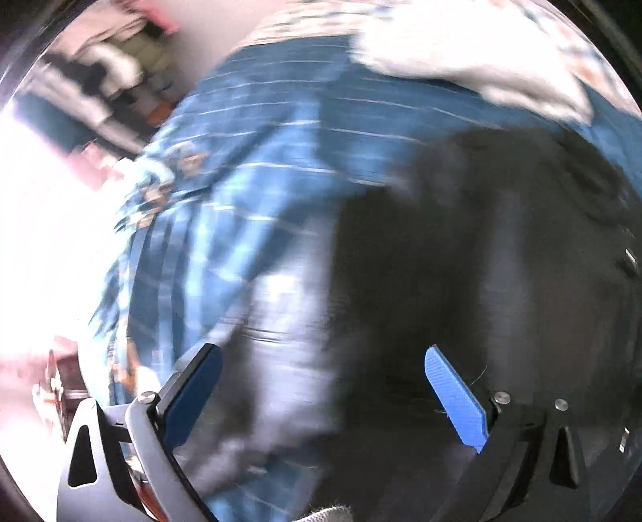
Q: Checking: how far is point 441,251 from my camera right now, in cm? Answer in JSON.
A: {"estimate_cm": 18.7}
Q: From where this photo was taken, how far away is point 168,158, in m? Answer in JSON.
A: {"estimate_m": 0.350}
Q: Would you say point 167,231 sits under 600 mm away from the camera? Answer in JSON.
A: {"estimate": true}
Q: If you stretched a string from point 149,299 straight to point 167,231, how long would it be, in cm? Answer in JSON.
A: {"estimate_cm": 9.9}
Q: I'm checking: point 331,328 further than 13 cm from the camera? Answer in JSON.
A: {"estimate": true}
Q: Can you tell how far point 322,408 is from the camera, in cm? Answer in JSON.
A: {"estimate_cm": 17.8}
